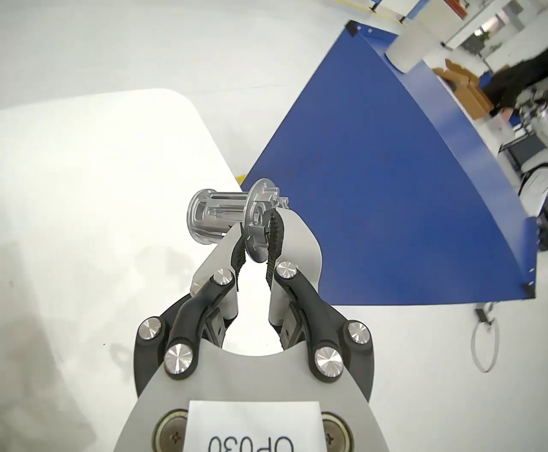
depth reading for the table @ (86, 171): 26 cm
the point at (254, 83) camera distance: 145 cm
deeper of the point at (85, 26) and the point at (39, 278): The point at (85, 26)
